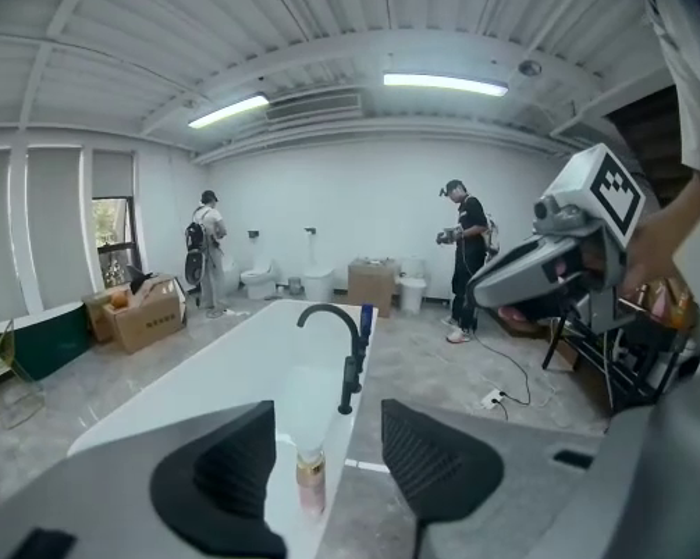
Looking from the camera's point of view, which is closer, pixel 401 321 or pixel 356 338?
pixel 356 338

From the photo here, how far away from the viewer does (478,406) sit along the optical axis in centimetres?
125.0

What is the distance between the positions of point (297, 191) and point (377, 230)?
153.5 cm

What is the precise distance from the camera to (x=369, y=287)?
2.772 m

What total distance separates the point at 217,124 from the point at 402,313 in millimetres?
4241

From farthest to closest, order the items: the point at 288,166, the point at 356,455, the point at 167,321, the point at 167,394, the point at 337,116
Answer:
the point at 288,166 > the point at 337,116 > the point at 167,321 > the point at 356,455 > the point at 167,394

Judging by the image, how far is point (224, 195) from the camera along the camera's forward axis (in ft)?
12.163

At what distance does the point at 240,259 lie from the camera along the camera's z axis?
12.931 ft

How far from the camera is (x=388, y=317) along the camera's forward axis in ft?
9.166

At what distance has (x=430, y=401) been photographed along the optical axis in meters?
1.341

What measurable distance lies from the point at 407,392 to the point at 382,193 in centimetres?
284.0

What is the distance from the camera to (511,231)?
3009mm

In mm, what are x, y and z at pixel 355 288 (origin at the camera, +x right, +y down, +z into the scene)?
(75, 119, 2808)

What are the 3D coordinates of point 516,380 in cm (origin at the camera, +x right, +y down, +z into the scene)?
(152.0, 85.6, 150.1)

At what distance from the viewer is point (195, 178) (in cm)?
336.8

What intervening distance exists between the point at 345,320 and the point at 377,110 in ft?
11.897

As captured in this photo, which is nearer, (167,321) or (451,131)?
(167,321)

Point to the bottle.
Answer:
(308, 463)
